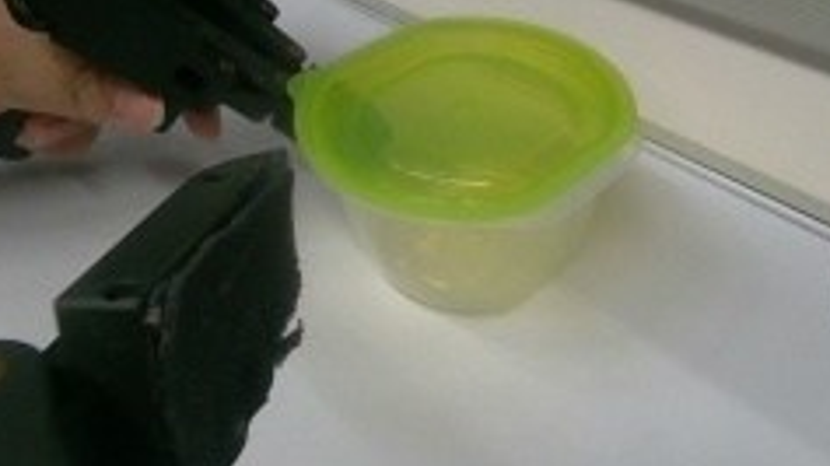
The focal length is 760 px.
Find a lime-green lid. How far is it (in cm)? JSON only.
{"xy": [407, 120], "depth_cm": 26.0}
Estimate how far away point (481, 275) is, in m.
0.240
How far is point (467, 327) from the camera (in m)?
0.251
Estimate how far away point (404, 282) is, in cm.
25.5
